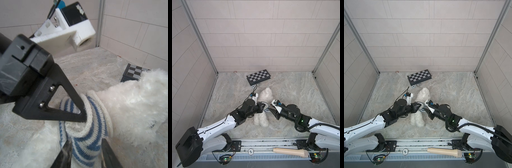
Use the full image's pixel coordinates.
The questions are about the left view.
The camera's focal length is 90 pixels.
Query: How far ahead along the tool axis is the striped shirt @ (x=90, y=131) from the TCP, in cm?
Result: 2.7 centimetres
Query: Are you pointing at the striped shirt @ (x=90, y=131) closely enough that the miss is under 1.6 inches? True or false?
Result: True
